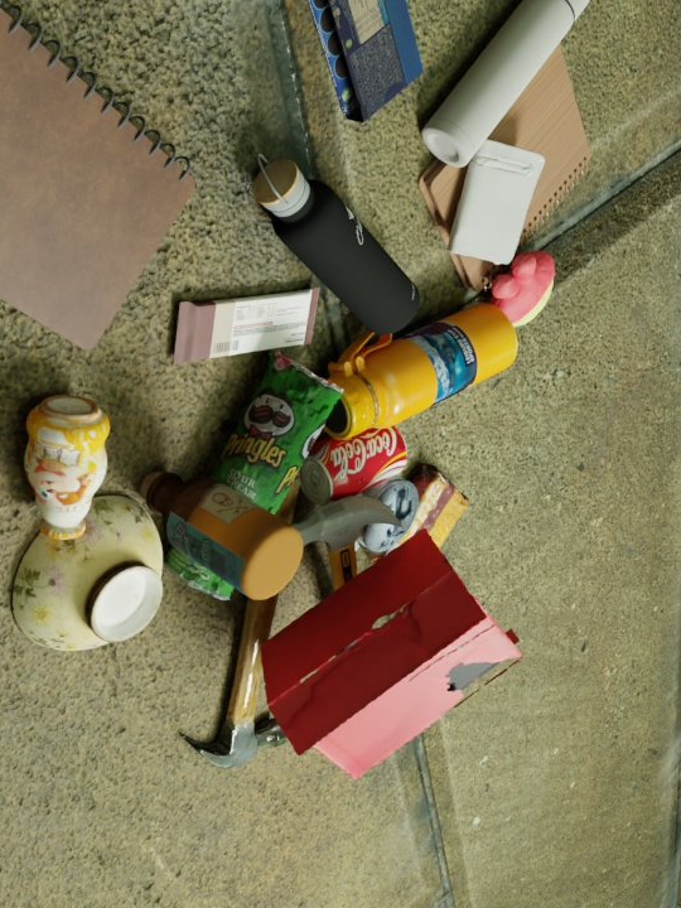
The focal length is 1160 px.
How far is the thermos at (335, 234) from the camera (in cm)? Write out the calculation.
Edges: (259, 158), (414, 320)
Actual size across the view ~ 19.6 cm
Size in the image = sqrt((414 - 259)**2 + (320 - 158)**2) = 224 px
Distance = focal length * actual size / size in the image = 1160 * 19.6 / 224 = 101.5 cm
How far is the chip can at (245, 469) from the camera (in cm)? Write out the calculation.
Edges: (309, 370), (195, 587)
Actual size across the view ~ 22.2 cm
Size in the image = sqrt((309 - 195)**2 + (587 - 370)**2) = 245 px
Distance = focal length * actual size / size in the image = 1160 * 22.2 / 245 = 105.1 cm
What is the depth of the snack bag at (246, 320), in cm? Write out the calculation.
Edges: (175, 334), (315, 319)
Actual size across the view ~ 12.3 cm
Size in the image = sqrt((315 - 175)**2 + (334 - 319)**2) = 141 px
Distance = focal length * actual size / size in the image = 1160 * 12.3 / 141 = 101.2 cm
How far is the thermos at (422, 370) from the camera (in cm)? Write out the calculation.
Edges: (326, 420), (514, 361)
Actual size across the view ~ 19.7 cm
Size in the image = sqrt((514 - 326)**2 + (420 - 361)**2) = 197 px
Distance = focal length * actual size / size in the image = 1160 * 19.7 / 197 = 116.0 cm
